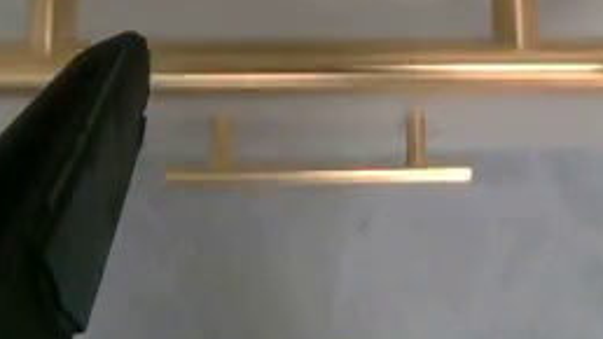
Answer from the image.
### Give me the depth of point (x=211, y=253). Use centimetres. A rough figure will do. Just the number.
53

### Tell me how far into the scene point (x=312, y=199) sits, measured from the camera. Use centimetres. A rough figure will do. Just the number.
52

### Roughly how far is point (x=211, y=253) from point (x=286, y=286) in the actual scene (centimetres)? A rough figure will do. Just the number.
5

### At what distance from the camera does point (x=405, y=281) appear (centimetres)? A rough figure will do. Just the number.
52

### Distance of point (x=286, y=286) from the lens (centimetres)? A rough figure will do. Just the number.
52

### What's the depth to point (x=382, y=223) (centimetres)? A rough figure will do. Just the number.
52

